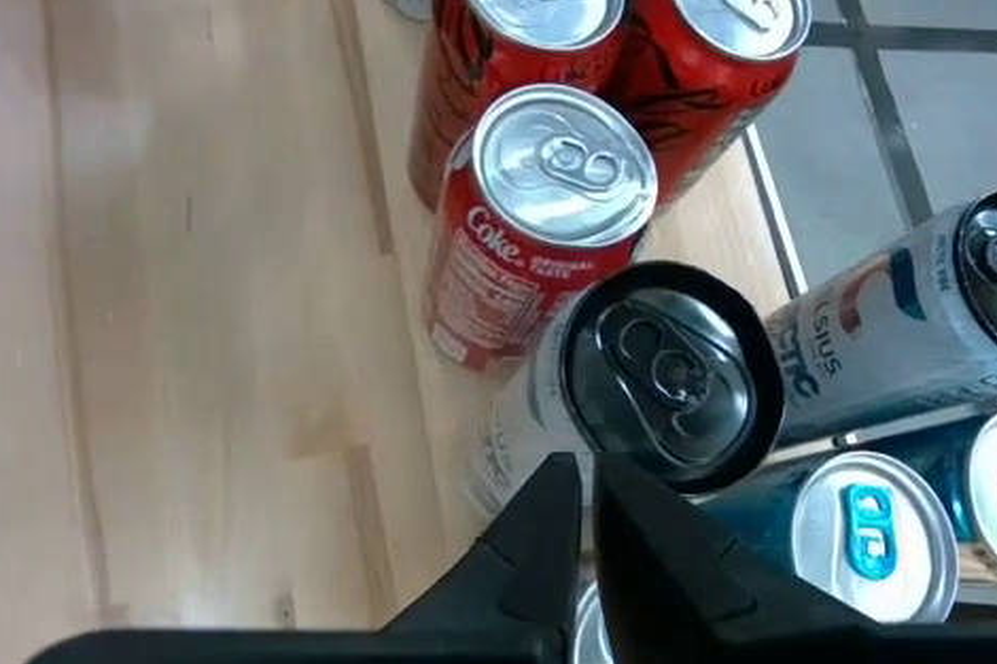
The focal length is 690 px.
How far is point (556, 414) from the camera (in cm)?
15.6
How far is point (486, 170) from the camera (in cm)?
19.4
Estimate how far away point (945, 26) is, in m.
1.797
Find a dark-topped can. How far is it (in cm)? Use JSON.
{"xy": [648, 382], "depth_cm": 15.4}
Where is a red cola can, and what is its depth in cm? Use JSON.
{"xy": [516, 39], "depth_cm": 20.8}
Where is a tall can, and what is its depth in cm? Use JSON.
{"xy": [972, 312], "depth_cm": 18.3}
